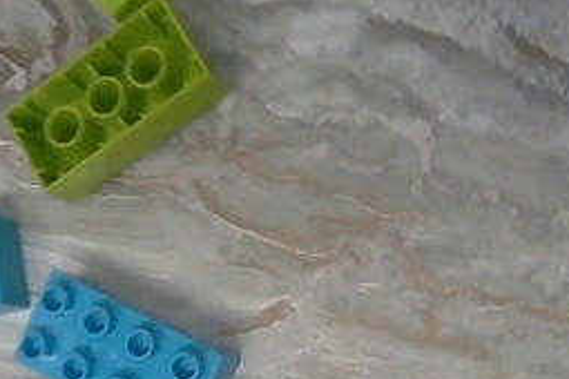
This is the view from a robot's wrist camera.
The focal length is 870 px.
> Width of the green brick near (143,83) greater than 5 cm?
Nope
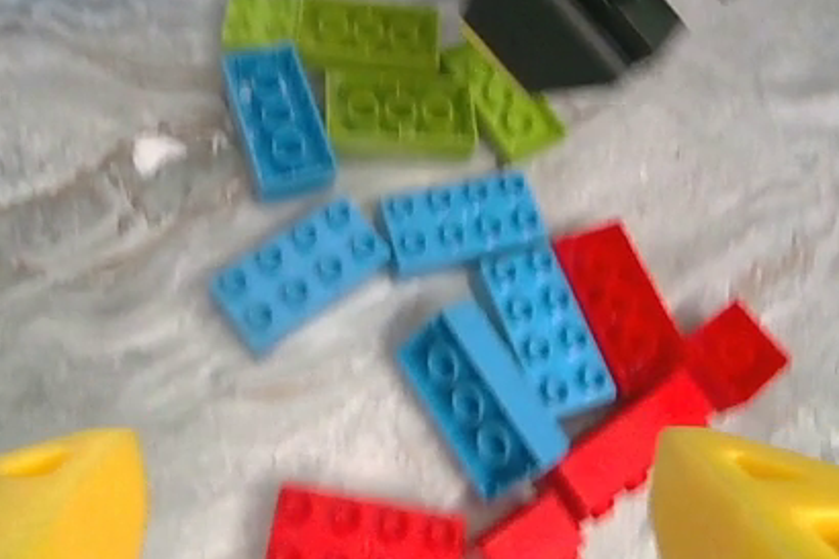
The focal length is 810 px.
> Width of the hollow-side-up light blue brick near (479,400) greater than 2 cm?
Yep
